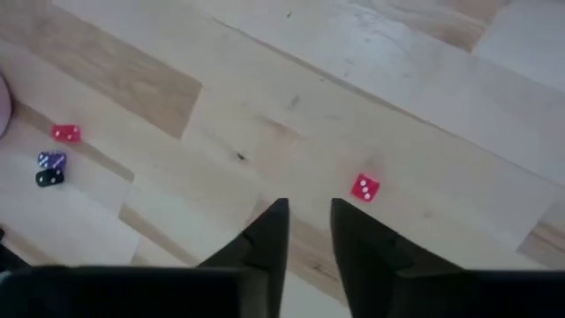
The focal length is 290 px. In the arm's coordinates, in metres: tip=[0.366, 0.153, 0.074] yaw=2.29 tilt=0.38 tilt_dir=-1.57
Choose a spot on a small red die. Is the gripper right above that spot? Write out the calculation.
Small red die: at (365, 186)
Where the gripper would land: (335, 173)
Offset right in the picture ~ 0.019 m
Offset up in the picture ~ -0.005 m
Picture right, in the arm's axes = (cos(yaw), sin(yaw)) = (cos(2.29), sin(2.29)) = (-0.659, 0.752)
Picture up, in the arm's axes = (-sin(yaw), cos(yaw)) = (-0.752, -0.659)
Move = offset right * picture right + offset up * picture up = 0.019 * (-0.659, 0.752) + (-0.005) * (-0.752, -0.659) = (-0.009, 0.018) m
New position = tip + move = (0.366, 0.153) + (-0.009, 0.018) = (0.357, 0.171) m
Length of the move = sqrt((-0.009)**2 + 0.018**2) = 0.02012 m
Lined up (within 0.02 m)? 0.02012 >= 0.02, so no
